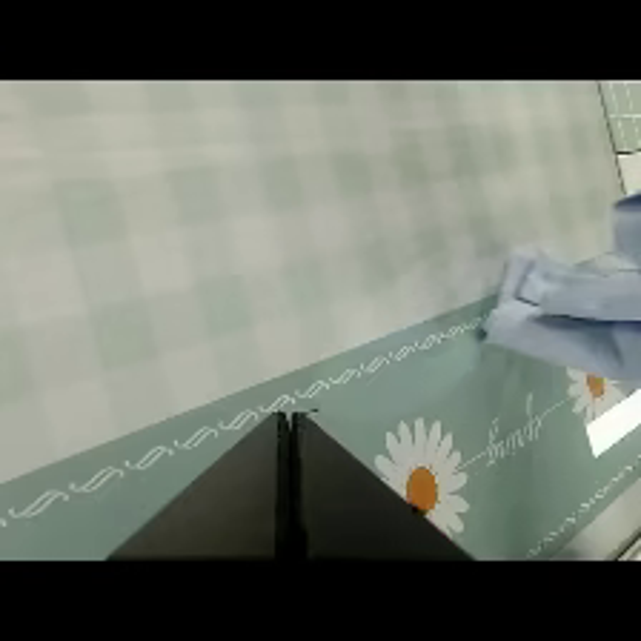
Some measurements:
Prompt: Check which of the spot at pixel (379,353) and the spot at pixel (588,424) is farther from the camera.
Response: the spot at pixel (588,424)

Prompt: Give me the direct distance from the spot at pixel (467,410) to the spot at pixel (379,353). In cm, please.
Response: ~11.9 centimetres

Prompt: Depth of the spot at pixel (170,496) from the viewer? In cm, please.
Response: ~43.0 centimetres

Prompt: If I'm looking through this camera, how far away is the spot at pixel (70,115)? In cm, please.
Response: ~42.7 centimetres

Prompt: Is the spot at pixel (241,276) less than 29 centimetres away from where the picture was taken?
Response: no

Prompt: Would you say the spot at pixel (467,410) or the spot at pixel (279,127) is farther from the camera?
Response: the spot at pixel (467,410)

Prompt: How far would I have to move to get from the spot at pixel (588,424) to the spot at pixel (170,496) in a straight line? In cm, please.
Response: ~51.1 centimetres

